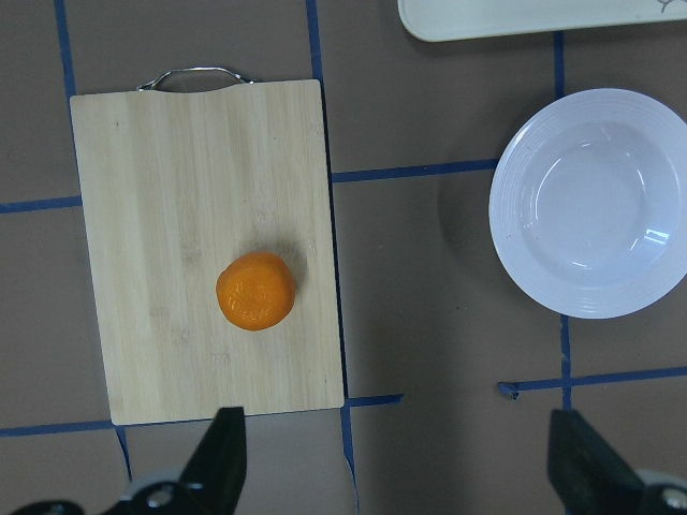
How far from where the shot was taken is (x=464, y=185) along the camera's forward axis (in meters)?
0.508

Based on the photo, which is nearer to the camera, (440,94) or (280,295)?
(280,295)

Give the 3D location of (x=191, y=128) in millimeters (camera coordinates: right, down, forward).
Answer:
(-154, -126, 488)

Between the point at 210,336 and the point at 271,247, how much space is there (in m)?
0.112

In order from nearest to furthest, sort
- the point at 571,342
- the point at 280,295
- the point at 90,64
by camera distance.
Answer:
the point at 280,295 < the point at 90,64 < the point at 571,342

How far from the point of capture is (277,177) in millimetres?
496

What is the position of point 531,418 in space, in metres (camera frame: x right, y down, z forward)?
(0.201, 0.178, 0.542)

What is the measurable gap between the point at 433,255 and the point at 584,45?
25.7 centimetres

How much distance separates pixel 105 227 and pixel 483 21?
42.6 centimetres

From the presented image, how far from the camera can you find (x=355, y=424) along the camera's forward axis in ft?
1.762

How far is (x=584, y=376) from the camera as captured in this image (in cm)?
53.8

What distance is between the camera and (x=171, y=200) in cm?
49.6

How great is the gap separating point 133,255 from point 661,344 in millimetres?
566

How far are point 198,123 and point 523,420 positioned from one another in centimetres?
46.1

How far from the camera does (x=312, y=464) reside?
0.541 m

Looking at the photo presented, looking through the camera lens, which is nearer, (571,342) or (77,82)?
(77,82)

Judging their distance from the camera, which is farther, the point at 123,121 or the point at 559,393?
the point at 559,393

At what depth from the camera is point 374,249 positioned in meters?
0.513

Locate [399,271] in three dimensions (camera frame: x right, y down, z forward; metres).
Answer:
(0.054, 0.016, 0.517)

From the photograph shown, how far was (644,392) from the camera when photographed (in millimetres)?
541

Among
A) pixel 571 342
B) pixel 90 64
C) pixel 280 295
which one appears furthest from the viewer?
pixel 571 342

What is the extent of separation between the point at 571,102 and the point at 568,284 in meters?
0.177

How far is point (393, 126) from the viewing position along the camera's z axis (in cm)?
49.7
